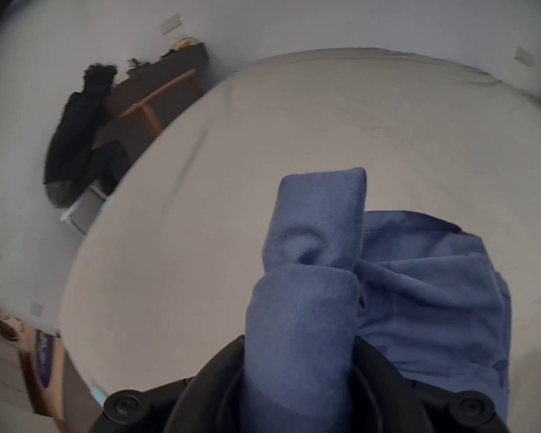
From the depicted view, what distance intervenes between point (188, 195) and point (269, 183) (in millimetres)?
131

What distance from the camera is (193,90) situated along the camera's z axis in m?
0.970

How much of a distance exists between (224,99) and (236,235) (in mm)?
551

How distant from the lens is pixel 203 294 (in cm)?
19.3

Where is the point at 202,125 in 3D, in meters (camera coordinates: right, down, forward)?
(-0.179, -0.236, 0.485)

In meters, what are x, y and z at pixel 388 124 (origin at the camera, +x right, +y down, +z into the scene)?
(0.191, -0.161, 0.285)

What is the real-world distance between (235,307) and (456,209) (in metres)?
0.255

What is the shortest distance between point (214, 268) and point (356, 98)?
42.4 cm

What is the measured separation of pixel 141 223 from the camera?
30.5 cm

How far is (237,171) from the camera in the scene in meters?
0.301

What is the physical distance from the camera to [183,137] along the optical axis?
474 millimetres

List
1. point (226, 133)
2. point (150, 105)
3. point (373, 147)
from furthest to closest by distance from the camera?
1. point (150, 105)
2. point (226, 133)
3. point (373, 147)

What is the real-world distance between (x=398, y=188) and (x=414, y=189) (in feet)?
0.065

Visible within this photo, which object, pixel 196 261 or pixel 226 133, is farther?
pixel 226 133

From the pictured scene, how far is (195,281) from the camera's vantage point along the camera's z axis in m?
0.205

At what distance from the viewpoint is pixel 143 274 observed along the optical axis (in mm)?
236

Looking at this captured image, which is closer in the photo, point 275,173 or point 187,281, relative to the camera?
point 187,281

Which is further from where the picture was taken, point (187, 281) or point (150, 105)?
point (150, 105)

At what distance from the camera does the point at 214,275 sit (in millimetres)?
202

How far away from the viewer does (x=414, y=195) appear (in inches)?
7.48

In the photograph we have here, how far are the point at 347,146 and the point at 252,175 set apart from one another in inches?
5.52

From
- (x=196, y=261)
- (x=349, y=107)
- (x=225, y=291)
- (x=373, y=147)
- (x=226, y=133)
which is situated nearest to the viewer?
(x=225, y=291)

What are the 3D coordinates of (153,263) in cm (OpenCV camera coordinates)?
(-15.6, 5.8, 24.1)
